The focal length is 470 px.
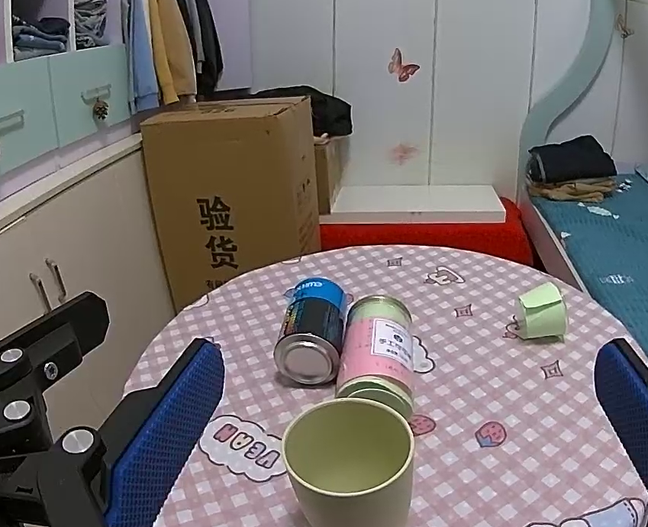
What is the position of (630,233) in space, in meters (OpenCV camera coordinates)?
(0.972, -0.077, 1.273)

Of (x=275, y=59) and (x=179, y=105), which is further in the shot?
(x=275, y=59)

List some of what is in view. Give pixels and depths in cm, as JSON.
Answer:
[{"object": "round table", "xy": [485, 452], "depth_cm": 36.2}]

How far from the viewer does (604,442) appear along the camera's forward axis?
33.9cm

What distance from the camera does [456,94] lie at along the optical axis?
171.7 cm

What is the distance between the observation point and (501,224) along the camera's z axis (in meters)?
1.565

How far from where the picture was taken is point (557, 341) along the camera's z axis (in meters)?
0.475

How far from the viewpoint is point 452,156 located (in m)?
1.839

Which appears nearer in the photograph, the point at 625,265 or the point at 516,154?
the point at 625,265

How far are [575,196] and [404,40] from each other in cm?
89.2

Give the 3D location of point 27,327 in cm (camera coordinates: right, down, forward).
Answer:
(-9.2, 2.2, 12.3)

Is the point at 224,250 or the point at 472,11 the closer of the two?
the point at 224,250

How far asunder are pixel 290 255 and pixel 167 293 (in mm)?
467

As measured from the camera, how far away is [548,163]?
153.4 centimetres

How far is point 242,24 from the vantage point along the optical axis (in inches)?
65.79

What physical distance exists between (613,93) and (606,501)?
183.0 cm

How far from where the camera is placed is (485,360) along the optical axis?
47.0cm

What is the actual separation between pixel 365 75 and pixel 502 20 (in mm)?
591
